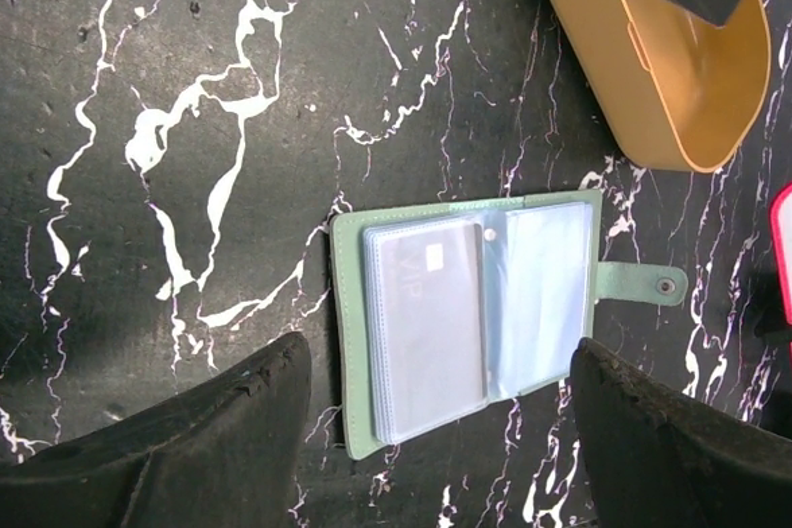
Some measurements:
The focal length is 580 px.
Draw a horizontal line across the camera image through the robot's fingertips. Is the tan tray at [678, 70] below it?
Nope
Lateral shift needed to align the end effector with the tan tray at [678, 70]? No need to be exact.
Right 14 cm
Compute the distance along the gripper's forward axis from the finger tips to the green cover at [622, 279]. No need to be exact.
13 cm
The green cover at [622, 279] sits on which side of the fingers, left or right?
Right
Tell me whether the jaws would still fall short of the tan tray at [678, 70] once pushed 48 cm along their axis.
Nope
